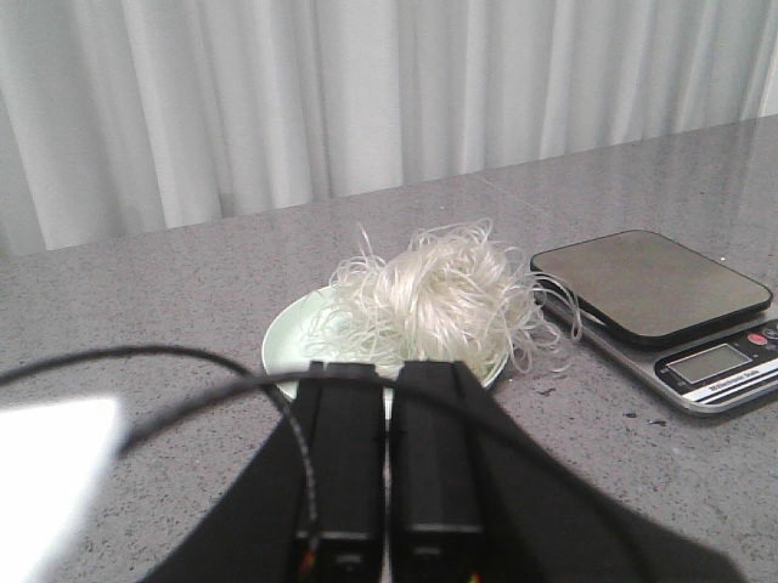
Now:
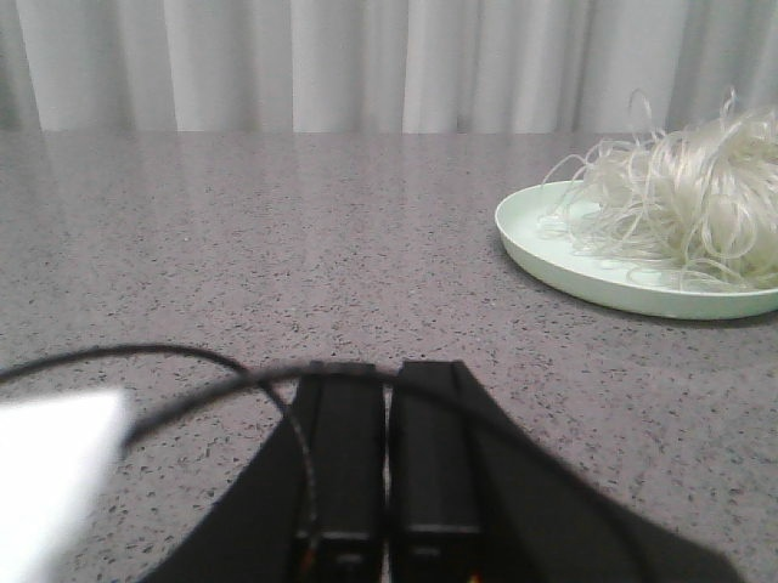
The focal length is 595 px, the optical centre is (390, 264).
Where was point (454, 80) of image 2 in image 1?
[206, 172]
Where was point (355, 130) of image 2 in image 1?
[115, 234]
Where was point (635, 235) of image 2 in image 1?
[377, 350]
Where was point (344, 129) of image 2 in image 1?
[102, 236]
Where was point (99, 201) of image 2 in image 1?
out of view
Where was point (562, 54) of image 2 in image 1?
[301, 135]
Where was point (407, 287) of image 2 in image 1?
[192, 456]
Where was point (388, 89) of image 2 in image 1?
[140, 189]
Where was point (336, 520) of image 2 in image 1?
on the gripper
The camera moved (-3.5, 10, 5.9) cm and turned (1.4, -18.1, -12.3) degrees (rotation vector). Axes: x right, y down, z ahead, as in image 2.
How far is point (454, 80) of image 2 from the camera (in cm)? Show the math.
Match in image 1: (206, 172)
Lens distortion: small
Without the rotation = (206, 172) rotated by (-1.4, 18.1, 12.3) degrees = (419, 174)
Disparity in y = 174 − 80 = 94 px
Pixels from centre = 174 − 264 = -90 px
Depth = (focal length × move down − pixels from centre × move ahead) ÷ disparity = (595 × 10 − (-90) × 5.9) ÷ 94 = (5950 − (-531)) ÷ 94 = 6481 ÷ 94 = 68.9 cm
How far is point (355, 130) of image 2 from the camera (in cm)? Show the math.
Match in image 1: (115, 234)
Lens distortion: small
Without the rotation = (115, 234) rotated by (-1.4, 18.1, 12.3) degrees = (329, 217)
Disparity in y = 217 − 130 = 87 px
Pixels from centre = 217 − 264 = -47 px
Depth = (focal length × move down − pixels from centre × move ahead) ÷ disparity = (595 × 10 − (-47) × 5.9) ÷ 87 = (5950 − (-277.3)) ÷ 87 = 6227.3 ÷ 87 = 71.6 cm
